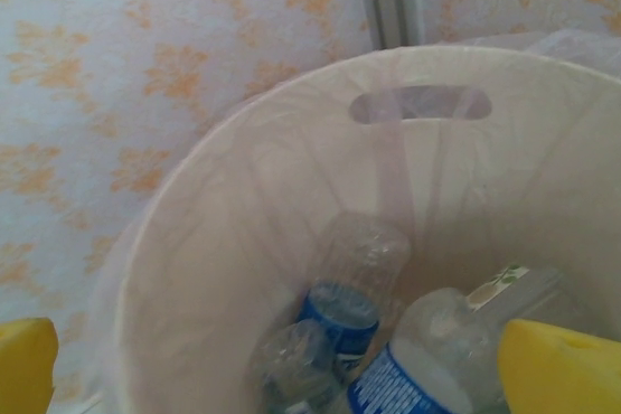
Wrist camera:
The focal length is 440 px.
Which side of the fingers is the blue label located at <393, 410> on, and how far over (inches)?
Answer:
right: 2.4 inches
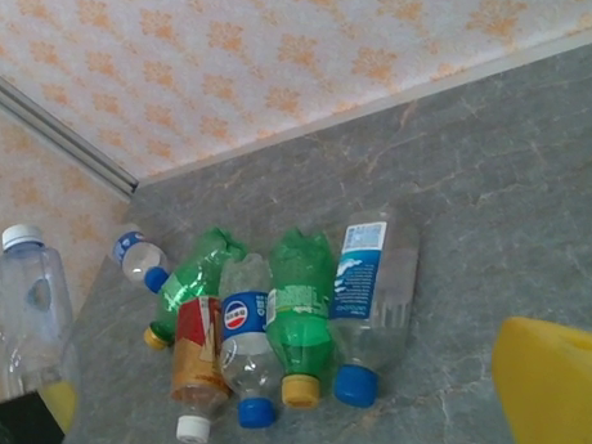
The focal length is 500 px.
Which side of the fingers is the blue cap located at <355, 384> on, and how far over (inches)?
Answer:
right: 3.4 inches
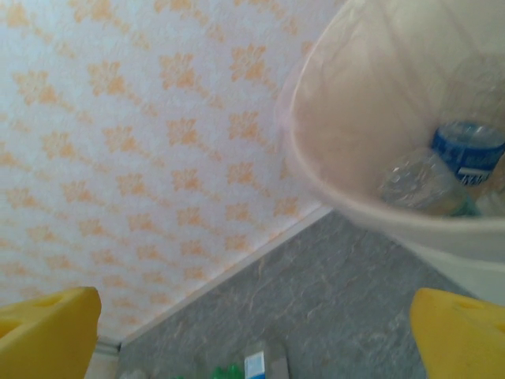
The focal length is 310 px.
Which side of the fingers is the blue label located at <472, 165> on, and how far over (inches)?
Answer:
right: 8.4 inches
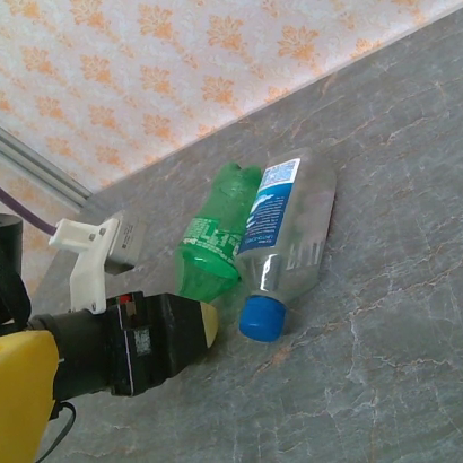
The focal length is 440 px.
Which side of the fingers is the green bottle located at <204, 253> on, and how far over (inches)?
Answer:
left: 2.4 inches
